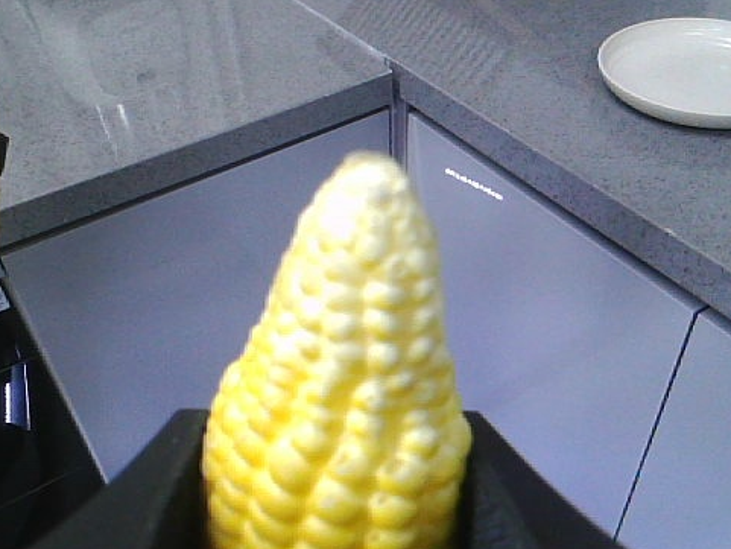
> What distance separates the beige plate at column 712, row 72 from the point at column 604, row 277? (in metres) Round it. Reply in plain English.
The estimated distance from the point at column 604, row 277 to the beige plate at column 712, row 72 is 0.27 meters.
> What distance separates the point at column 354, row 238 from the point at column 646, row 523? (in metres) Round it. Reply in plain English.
The estimated distance from the point at column 646, row 523 to the point at column 354, row 238 is 0.81 meters.
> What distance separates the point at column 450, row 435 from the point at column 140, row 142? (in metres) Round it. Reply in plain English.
The estimated distance from the point at column 140, row 142 to the point at column 450, row 435 is 0.74 meters.
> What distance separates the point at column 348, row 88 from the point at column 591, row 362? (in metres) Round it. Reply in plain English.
The estimated distance from the point at column 591, row 362 to the point at column 348, row 88 is 0.40 meters.
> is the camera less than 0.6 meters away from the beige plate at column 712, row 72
no
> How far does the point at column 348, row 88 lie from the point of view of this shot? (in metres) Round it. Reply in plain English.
Seen from the camera, the point at column 348, row 88 lies at a depth of 0.85 meters.
